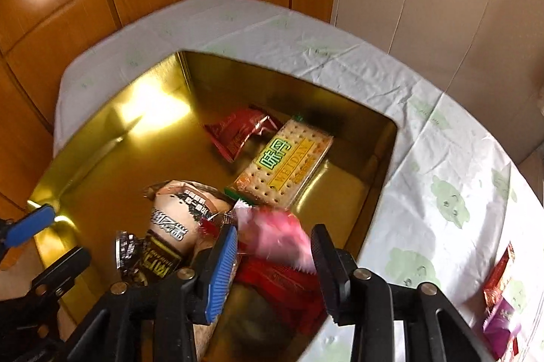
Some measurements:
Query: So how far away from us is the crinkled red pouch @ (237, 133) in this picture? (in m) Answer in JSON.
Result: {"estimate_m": 0.202}
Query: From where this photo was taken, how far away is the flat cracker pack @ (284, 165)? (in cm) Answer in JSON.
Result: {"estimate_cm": 19.1}
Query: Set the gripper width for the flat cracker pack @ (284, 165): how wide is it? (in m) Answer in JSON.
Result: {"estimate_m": 0.048}
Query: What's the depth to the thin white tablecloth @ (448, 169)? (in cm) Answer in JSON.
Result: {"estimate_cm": 20.8}
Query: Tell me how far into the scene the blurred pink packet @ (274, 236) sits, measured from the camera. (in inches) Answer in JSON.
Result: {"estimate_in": 5.3}
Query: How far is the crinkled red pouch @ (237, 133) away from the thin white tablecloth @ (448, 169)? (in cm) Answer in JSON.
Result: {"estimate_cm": 23.3}
